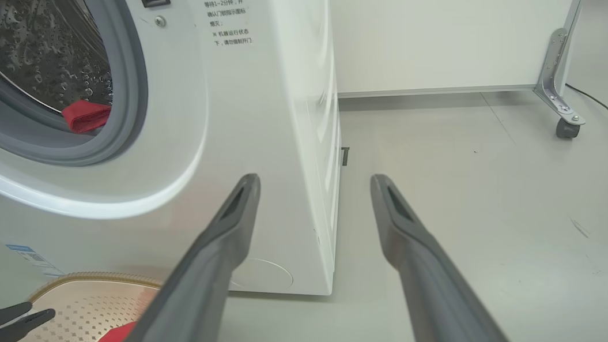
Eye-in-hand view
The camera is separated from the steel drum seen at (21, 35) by 43.9 cm.
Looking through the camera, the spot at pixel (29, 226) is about 41.4 cm away.
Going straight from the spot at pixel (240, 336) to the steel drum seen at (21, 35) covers 60.4 cm.
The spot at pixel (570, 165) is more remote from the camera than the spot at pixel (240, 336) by 17.2 cm.
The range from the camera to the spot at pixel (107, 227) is 38.3 cm.
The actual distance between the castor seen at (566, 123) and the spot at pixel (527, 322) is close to 51.9 cm.
